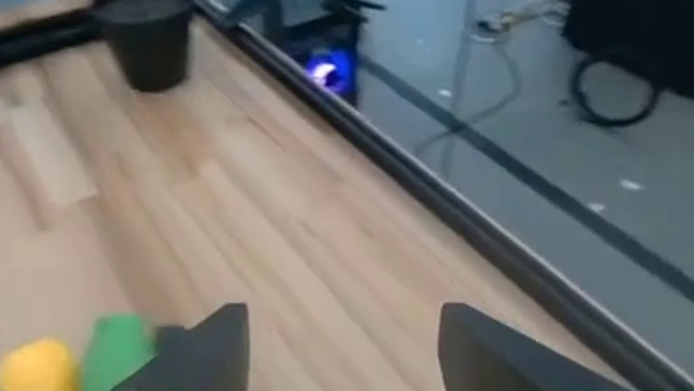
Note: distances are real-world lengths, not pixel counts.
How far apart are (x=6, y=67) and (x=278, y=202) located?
17.50 inches

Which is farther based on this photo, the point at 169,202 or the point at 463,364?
the point at 169,202

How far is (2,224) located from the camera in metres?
0.528

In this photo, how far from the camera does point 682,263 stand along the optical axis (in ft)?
5.552

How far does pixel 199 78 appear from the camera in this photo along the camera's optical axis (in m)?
0.732

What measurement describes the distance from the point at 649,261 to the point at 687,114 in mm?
808

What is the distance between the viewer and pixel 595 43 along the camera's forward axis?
247.1cm

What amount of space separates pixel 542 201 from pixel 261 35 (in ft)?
4.230

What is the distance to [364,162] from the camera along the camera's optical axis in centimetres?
62.0

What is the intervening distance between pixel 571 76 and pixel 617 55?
0.623ft

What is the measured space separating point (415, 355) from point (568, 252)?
4.514 ft

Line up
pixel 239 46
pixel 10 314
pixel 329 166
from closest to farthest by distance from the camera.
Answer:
pixel 10 314
pixel 329 166
pixel 239 46

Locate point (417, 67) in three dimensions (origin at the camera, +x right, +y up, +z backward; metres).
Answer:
(0.275, 0.513, -2.445)

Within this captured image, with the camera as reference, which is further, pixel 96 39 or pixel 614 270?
pixel 614 270

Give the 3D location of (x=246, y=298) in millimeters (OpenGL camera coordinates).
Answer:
(-83, -84, -481)

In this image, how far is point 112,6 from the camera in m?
0.672

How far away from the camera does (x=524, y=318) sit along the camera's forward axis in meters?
0.481

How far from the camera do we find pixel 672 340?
1500mm

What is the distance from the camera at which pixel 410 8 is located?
2846 mm

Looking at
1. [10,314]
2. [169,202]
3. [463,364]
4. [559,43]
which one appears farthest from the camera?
[559,43]

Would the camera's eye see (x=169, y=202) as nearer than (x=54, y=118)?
Yes

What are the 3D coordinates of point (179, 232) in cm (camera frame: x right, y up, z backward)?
(-15.5, -3.4, -53.3)

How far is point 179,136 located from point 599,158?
5.624 feet
